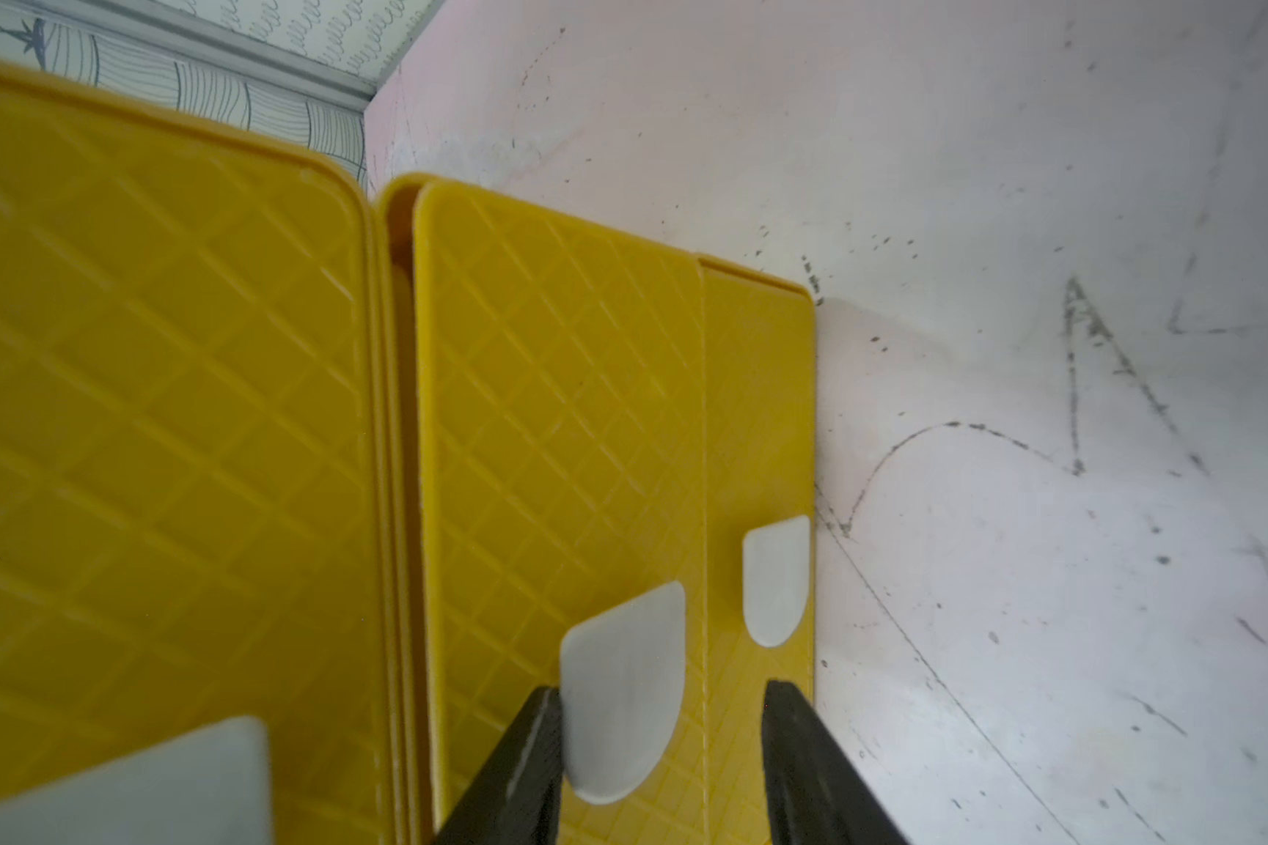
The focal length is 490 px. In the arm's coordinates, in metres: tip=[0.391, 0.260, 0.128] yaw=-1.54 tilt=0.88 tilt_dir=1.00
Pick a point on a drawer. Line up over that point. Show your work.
Drawer: pixel (556, 418)
Spot straight below the gripper: (889, 582)
Error right in the image ~ -0.019 m
Error up in the image ~ 0.053 m
Image right, in the arm's axes = (cos(yaw), sin(yaw)) = (cos(-1.54), sin(-1.54)) = (0.031, -1.000)
Image up, in the arm's axes = (-sin(yaw), cos(yaw)) = (1.000, 0.031)
Move = error right * image right + error up * image up = -0.019 * (0.031, -1.000) + 0.053 * (1.000, 0.031) = (0.052, 0.021) m
Goal = tip + move = (0.391, 0.260) + (0.052, 0.021) = (0.443, 0.281) m
Distance to move = sqrt(0.052**2 + 0.021**2) = 0.056 m
Already lined up (within 0.02 m)? 0.056 >= 0.02, so no
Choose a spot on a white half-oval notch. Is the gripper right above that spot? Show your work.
White half-oval notch: pixel (625, 685)
Spot straight below the gripper: (889, 582)
Error right in the image ~ -0.014 m
Error up in the image ~ -0.001 m
Image right, in the arm's axes = (cos(yaw), sin(yaw)) = (cos(-1.54), sin(-1.54)) = (0.031, -1.000)
Image up, in the arm's axes = (-sin(yaw), cos(yaw)) = (1.000, 0.031)
Move = error right * image right + error up * image up = -0.014 * (0.031, -1.000) + (-0.001) * (1.000, 0.031) = (-0.001, 0.014) m
Goal = tip + move = (0.391, 0.260) + (-0.001, 0.014) = (0.390, 0.274) m
Distance to move = sqrt((-0.001)**2 + 0.014**2) = 0.014 m
Lined up (within 0.02 m)? 0.014 < 0.02, so yes
